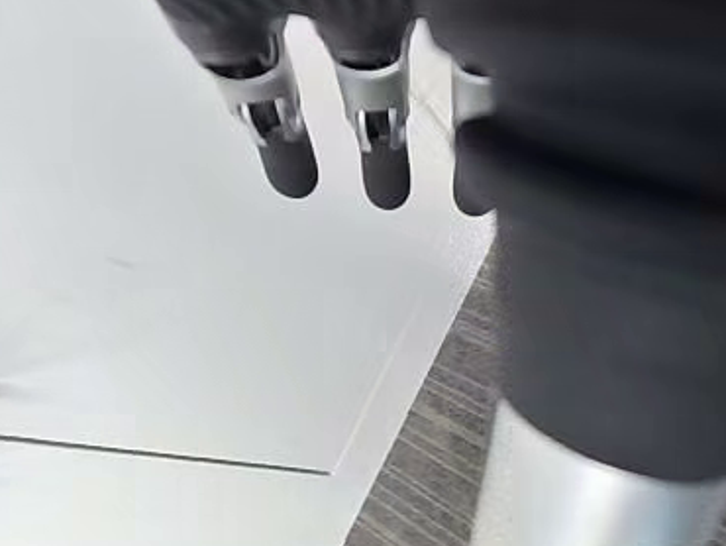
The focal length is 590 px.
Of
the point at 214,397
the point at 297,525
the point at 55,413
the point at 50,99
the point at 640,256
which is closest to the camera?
the point at 640,256

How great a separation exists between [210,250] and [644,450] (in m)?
0.42

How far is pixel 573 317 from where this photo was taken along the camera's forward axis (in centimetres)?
6.3

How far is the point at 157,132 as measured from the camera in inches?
15.52

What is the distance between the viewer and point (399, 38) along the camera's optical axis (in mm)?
124

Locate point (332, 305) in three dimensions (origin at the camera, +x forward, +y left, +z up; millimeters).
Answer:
(578, 26, -30)

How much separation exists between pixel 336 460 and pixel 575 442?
63.5 centimetres

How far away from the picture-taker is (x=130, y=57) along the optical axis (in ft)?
1.20

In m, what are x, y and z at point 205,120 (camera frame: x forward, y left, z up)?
(0.415, 0.100, 0.100)

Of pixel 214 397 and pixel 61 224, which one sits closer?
pixel 61 224

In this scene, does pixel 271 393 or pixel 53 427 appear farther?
pixel 271 393

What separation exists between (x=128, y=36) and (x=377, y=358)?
411mm

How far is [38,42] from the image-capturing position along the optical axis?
0.33 m

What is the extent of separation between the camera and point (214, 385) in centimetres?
50.9

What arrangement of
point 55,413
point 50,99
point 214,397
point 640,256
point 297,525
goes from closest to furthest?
point 640,256 < point 50,99 < point 55,413 < point 214,397 < point 297,525

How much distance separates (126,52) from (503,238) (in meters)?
0.35

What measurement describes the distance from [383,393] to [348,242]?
209 millimetres

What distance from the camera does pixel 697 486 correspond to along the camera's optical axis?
0.204 ft

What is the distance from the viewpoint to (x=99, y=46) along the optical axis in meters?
0.35

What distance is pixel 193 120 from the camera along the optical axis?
1.343 ft

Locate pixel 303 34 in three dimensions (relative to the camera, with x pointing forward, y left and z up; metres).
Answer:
(0.443, 0.041, 0.172)

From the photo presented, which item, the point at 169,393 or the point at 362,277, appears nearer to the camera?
the point at 169,393
